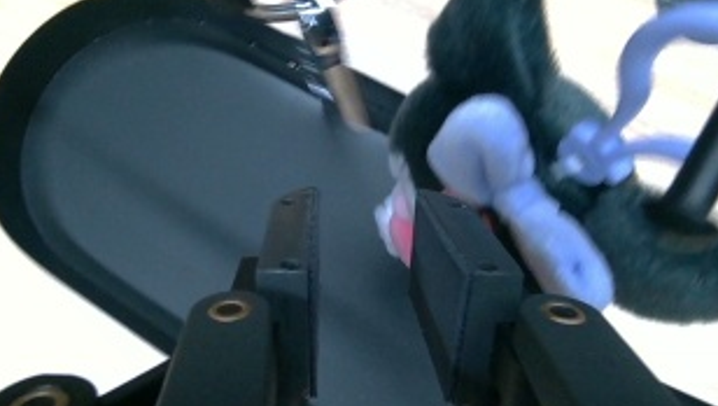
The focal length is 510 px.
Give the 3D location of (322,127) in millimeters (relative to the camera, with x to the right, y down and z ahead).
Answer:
(-19, -39, 260)

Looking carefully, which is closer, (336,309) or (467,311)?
(467,311)

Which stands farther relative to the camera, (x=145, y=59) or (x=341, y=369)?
(x=145, y=59)

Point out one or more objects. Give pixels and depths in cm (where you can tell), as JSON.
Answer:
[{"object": "tray", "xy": [8, 134], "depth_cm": 25.4}, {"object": "dark fluffy toy", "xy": [486, 29]}, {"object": "lilac clasp", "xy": [716, 15]}, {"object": "lilac bow", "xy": [497, 157]}, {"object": "metal snap ring", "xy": [315, 5]}]

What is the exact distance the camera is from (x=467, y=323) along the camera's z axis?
77 millimetres

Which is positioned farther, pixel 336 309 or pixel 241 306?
pixel 336 309

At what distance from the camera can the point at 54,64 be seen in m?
0.266

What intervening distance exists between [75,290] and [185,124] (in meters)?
0.101

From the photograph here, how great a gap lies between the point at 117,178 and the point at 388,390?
0.173 metres

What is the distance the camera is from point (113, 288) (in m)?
0.246

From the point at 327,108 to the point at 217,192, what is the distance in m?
0.071

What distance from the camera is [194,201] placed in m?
0.253

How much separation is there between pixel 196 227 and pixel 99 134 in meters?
0.078

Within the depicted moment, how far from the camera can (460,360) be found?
7.9 cm

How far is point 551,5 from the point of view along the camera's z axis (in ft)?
0.904

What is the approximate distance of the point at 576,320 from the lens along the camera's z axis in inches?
2.82

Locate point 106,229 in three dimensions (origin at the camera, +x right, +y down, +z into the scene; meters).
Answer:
(-0.130, 0.014, 0.252)

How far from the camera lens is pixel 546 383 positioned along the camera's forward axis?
0.207ft
